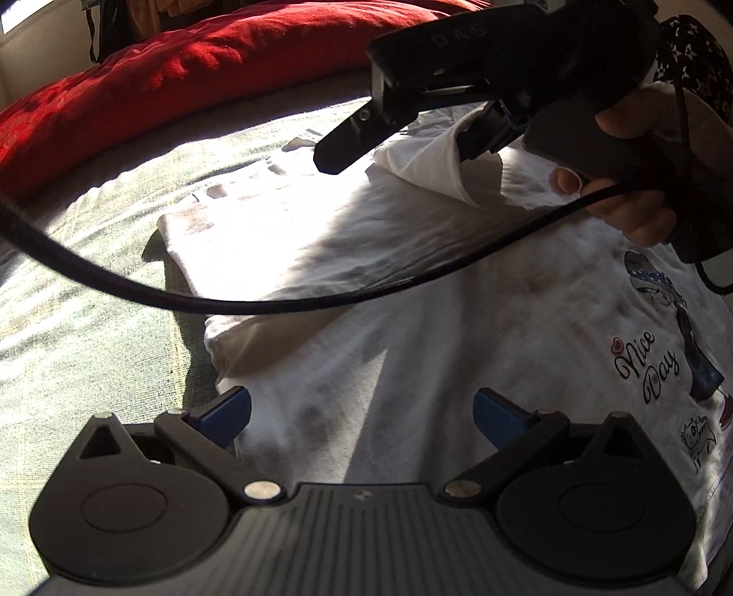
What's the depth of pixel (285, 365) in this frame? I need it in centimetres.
17.4
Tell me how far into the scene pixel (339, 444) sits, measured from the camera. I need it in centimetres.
15.3
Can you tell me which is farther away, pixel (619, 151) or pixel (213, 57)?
pixel (213, 57)
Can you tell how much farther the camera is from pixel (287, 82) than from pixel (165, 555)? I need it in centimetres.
36.8
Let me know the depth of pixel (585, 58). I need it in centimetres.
8.5
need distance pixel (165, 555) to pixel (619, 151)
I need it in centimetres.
19.5
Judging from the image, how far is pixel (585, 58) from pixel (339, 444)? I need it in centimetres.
20.3
